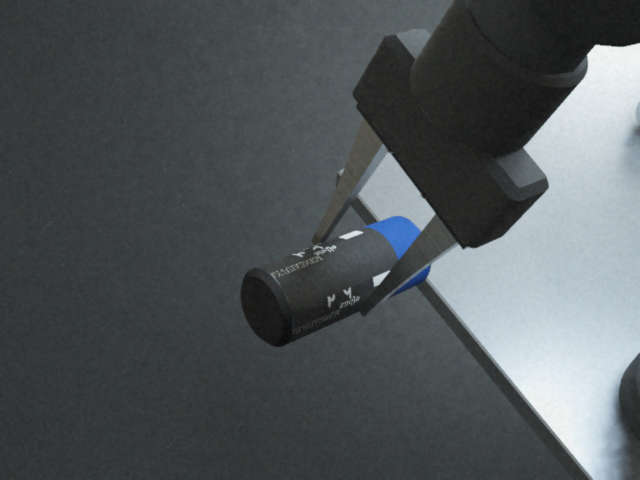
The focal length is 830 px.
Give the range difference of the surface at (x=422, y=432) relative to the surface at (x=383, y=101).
97.3 cm.

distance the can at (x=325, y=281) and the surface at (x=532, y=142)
40.7 cm.

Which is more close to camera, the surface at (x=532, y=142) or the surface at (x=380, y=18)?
The surface at (x=532, y=142).

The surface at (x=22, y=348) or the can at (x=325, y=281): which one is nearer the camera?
The can at (x=325, y=281).

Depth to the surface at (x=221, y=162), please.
173.3 cm.

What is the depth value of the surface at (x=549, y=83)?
37.8 cm.

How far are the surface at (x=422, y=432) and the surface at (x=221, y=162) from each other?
69.5 cm.

